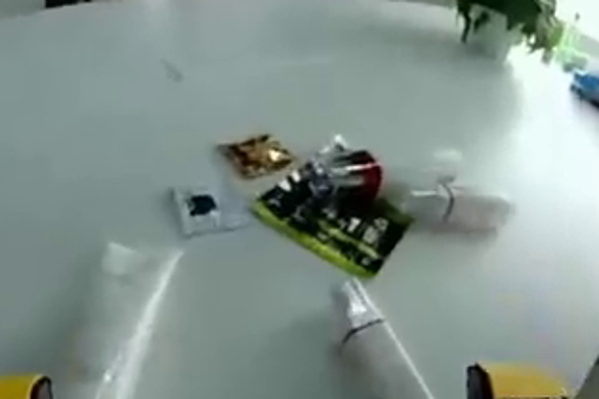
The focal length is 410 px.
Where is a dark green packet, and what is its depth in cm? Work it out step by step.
Pixel: (334, 218)
Opposite edges: (280, 185), (389, 251)
Span in the image = sqrt((389 - 280)^2 + (251 - 185)^2) = 127 px
True span: about 11.3 cm
Depth = focal length * true span / span in the image = 410 * 11.3 / 127 = 36.5 cm
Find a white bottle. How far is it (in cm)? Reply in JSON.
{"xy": [388, 361], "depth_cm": 21.0}
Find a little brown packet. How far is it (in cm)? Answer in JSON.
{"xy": [256, 155], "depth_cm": 40.9}
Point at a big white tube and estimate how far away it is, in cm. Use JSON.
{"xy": [107, 361], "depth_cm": 19.7}
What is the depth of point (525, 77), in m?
0.854
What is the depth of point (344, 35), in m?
0.844
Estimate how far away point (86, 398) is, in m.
0.174
